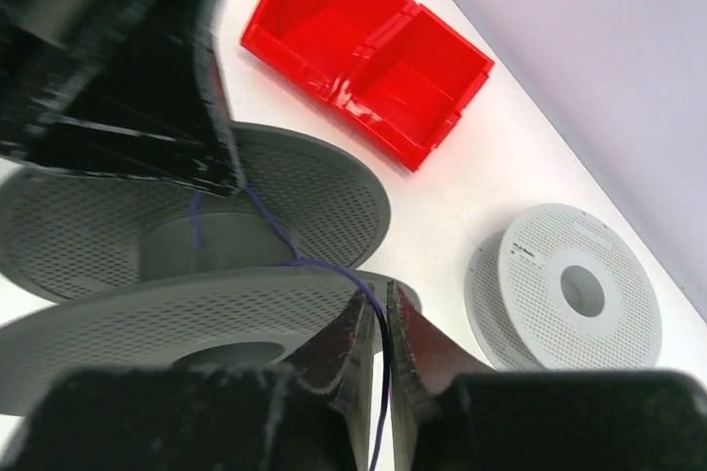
Q1. Starting above the disc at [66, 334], does the gripper need to move left in the image to reach the spool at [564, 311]?
Options: yes | no
A1. no

Q2. Imagine showing someone this image flipped left-to-right; which object would they see farther left, the spool or the disc?
Options: the disc | the spool
A2. the spool

